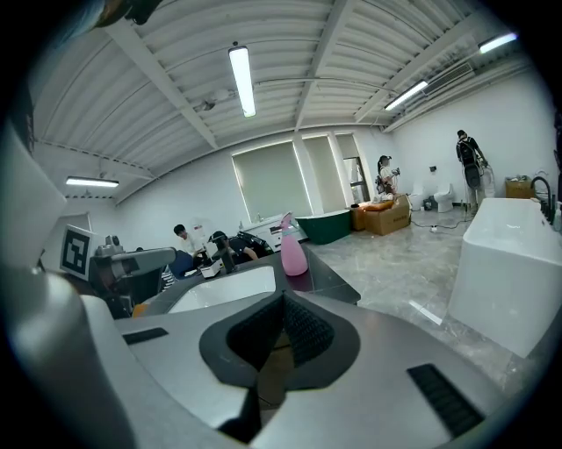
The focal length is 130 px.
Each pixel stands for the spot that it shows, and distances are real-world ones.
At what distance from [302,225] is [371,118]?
13.010 feet

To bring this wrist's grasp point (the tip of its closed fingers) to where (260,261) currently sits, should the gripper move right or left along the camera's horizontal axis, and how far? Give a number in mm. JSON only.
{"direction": "left", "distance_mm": 110}

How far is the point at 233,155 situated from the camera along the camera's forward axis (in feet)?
9.78

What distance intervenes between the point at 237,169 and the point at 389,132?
203.06 inches

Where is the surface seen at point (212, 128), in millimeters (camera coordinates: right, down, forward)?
(-1434, -1965, 2176)

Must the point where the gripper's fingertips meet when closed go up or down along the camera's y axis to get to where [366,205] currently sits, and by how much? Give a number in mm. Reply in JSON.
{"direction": "up", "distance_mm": 448}

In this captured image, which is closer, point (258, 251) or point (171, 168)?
point (258, 251)

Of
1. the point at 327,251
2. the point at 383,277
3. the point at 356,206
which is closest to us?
the point at 383,277

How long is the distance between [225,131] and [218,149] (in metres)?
0.45

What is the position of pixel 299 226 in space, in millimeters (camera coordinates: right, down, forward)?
(429, 59, 3197)

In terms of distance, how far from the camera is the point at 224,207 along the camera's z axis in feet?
9.96

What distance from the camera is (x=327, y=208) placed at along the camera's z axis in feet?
11.33

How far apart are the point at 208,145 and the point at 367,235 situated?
4.03m

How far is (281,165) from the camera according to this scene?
3.20 meters

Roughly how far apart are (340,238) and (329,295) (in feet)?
8.83

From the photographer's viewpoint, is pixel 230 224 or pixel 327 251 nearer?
pixel 327 251

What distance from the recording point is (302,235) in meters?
3.23

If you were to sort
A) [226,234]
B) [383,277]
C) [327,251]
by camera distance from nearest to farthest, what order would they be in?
[383,277], [327,251], [226,234]

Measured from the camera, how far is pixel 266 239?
2.74m

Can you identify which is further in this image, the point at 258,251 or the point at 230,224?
the point at 230,224

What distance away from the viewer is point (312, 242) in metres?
3.06

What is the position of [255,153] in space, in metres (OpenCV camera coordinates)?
(-0.664, -1.783, 3.087)

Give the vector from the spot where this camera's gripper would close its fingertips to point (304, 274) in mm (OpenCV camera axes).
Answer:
(84, 121, 336)

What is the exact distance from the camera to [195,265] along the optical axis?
209.6cm

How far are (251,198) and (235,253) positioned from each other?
5.390 feet

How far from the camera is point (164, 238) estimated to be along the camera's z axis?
2.87 meters

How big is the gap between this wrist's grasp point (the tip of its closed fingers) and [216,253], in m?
0.58
